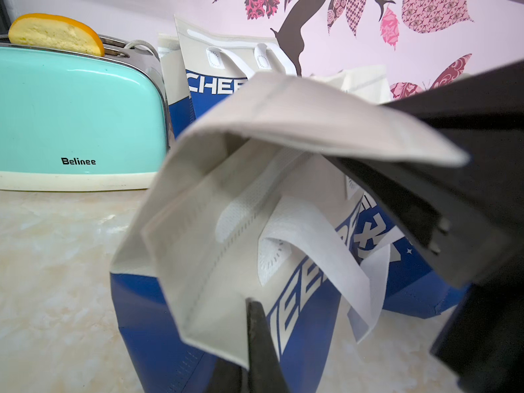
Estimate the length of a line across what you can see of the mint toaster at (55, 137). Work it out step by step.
Physical span ≈ 18.6 cm
Edge pixels: (55, 49), (55, 190)
Span in the image = 190 - 49 = 141 px
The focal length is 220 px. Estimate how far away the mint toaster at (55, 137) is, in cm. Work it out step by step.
Distance from the camera = focal length · physical span / span in the image = 220 · 18.6 / 141 = 29.0 cm
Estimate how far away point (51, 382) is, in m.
0.20
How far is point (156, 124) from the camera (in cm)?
33.8
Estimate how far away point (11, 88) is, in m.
0.26
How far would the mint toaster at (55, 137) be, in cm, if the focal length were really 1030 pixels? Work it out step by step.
Distance from the camera = focal length · physical span / span in the image = 1030 · 18.6 / 141 = 135.9 cm
